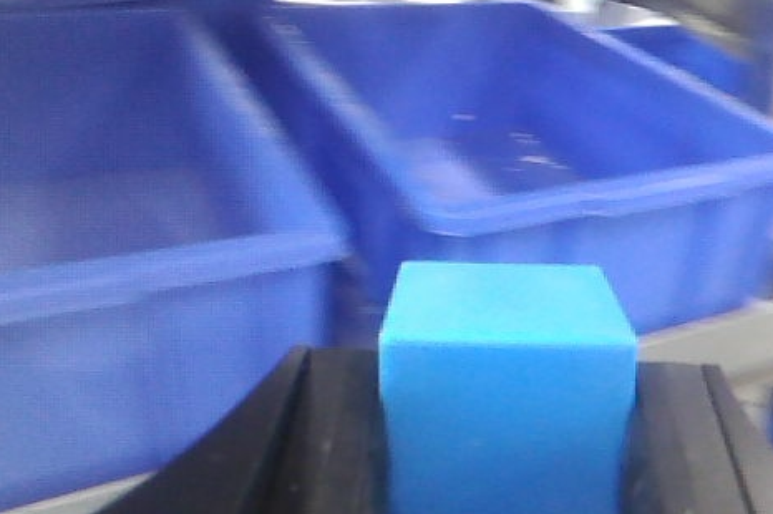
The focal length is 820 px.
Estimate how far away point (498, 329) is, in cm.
10.7
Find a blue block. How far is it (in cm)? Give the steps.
Pixel: (510, 358)
Opposite edges: (388, 410), (628, 413)
Size in the image = √((628 - 388)² + (413 - 410)²) = 240 px
True size ≈ 3.2 cm
Distance = focal length × true size / size in the image = 820 × 3.2 / 240 = 10.9 cm
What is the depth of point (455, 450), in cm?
10.9
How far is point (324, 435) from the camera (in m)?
0.098
